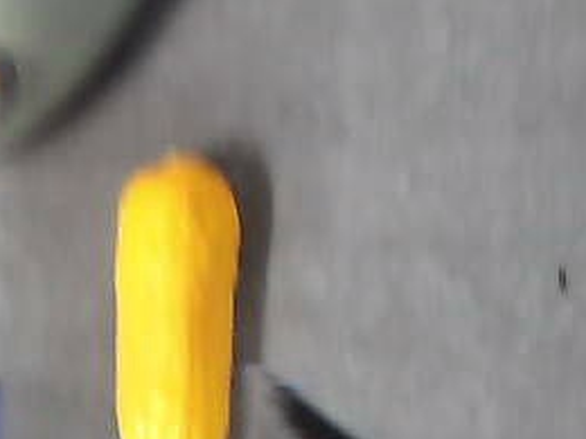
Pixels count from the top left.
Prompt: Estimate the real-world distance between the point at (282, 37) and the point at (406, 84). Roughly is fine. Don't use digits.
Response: two inches

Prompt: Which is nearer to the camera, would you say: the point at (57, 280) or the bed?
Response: no bed in view

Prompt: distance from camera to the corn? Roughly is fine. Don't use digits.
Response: fourteen inches

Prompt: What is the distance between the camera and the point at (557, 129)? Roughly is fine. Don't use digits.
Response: thirteen inches

